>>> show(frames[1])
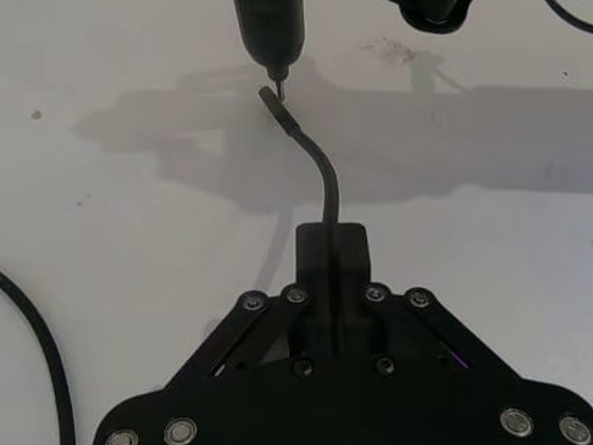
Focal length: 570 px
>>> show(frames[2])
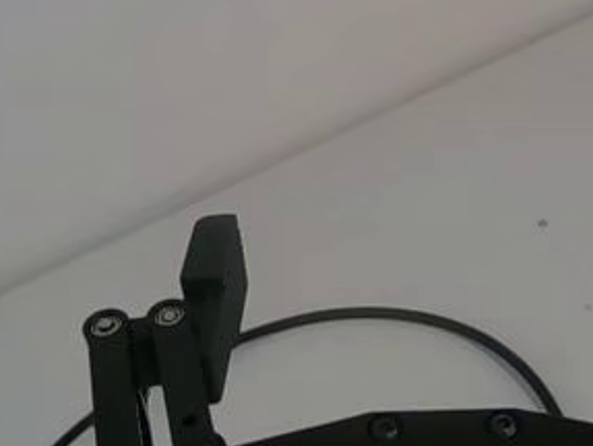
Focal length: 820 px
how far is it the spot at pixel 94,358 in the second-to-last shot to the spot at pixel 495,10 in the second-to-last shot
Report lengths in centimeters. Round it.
Approx. 26 cm.
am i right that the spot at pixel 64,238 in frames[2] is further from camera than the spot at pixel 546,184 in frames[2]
Yes.
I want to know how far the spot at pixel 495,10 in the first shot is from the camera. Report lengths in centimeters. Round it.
Approx. 30 cm.
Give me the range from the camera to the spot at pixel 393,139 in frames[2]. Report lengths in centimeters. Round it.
Approx. 52 cm.
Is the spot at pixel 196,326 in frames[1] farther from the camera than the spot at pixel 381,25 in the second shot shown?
No.
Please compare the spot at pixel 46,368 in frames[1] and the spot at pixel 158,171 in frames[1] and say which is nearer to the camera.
The spot at pixel 46,368 in frames[1].
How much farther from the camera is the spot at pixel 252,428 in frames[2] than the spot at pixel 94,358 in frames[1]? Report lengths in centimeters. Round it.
14 cm.
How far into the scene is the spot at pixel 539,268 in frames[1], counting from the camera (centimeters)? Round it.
Approx. 21 cm.
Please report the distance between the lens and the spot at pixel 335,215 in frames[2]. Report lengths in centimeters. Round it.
Approx. 46 cm.
